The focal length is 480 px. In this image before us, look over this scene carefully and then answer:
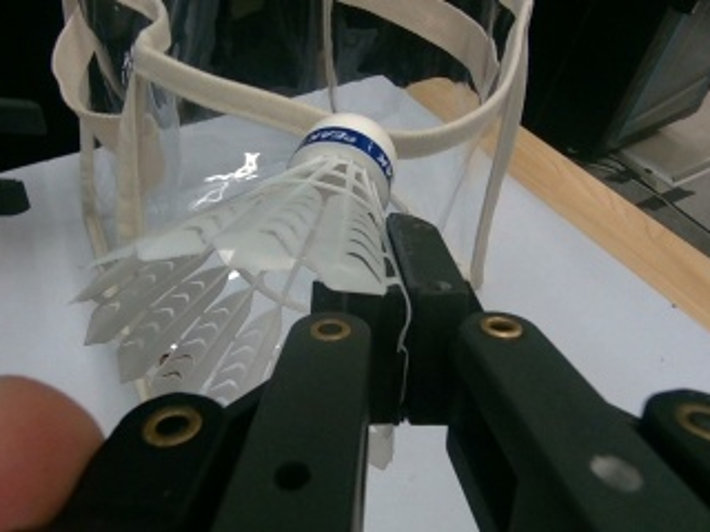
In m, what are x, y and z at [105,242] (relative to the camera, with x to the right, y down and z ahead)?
(-0.196, -0.018, 0.375)

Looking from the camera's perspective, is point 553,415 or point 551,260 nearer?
point 553,415

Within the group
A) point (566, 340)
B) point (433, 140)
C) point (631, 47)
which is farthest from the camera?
point (631, 47)

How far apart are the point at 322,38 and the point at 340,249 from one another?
348mm

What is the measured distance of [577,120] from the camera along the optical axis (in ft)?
4.944

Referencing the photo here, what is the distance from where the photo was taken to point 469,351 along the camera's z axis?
0.073 meters

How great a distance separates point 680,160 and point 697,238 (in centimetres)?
40.1

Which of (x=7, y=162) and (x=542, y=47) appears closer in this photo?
(x=7, y=162)

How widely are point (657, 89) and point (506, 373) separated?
5.840ft

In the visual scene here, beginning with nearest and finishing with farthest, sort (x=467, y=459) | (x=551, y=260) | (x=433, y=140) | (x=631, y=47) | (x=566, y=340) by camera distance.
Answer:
1. (x=467, y=459)
2. (x=433, y=140)
3. (x=566, y=340)
4. (x=551, y=260)
5. (x=631, y=47)

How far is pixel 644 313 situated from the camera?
36.1 cm

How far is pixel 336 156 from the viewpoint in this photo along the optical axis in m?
0.141

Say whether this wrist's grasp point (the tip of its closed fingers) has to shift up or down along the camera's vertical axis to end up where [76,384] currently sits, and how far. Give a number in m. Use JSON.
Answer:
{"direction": "down", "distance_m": 0.069}

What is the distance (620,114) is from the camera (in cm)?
145.2

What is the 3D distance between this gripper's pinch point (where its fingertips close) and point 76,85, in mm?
227

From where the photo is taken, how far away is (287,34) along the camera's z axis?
390 mm

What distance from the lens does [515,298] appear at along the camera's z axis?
36.5 cm

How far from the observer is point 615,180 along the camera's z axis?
5.217 feet

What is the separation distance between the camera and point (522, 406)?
0.059m

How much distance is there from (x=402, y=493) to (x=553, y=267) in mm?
218

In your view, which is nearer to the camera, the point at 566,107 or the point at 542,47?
the point at 542,47

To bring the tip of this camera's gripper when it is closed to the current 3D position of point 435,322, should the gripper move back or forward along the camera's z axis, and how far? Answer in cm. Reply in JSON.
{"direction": "back", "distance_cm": 2.7}

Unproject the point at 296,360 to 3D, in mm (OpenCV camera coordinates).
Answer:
(-8, 14, 69)

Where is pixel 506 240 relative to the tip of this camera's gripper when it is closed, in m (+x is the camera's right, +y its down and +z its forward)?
(0.119, -0.028, 0.291)

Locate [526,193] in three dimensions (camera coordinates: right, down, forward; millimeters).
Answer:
(158, -66, 445)

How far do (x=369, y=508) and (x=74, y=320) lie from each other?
0.774 ft

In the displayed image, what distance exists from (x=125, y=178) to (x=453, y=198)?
0.296 meters
